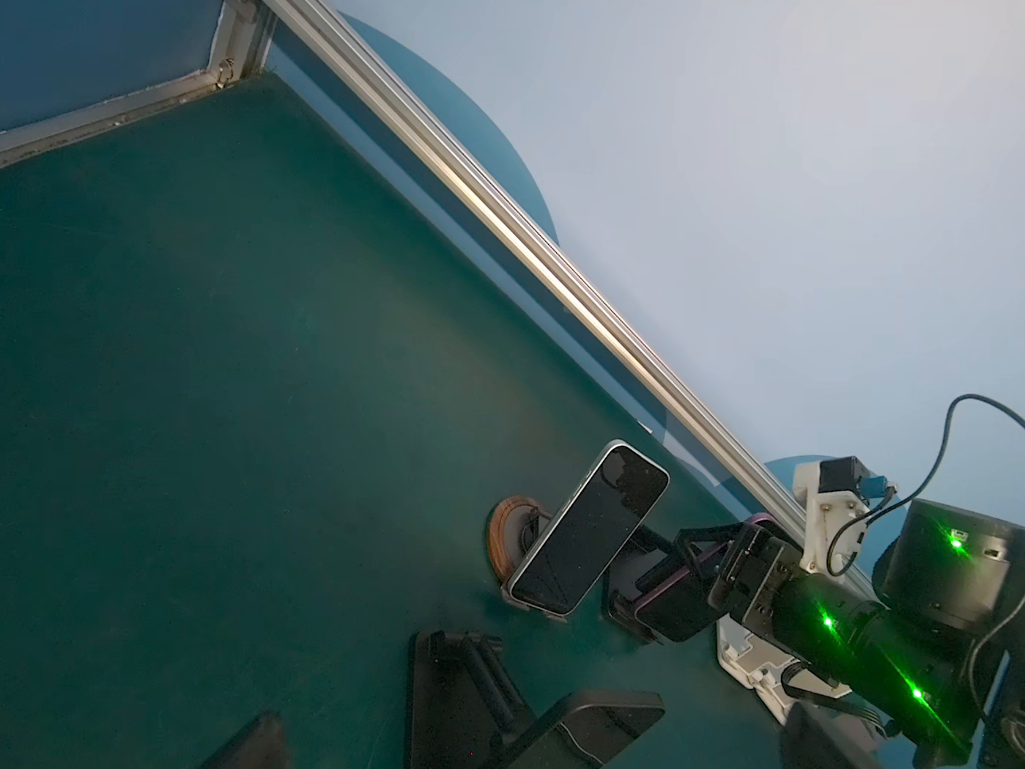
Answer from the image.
Which is more close to camera, the black stand near (493,763) or the phone near (585,534)? Closer: the black stand
Length of the phone near (585,534)? Give it in cm. Approximately 14.2 centimeters.
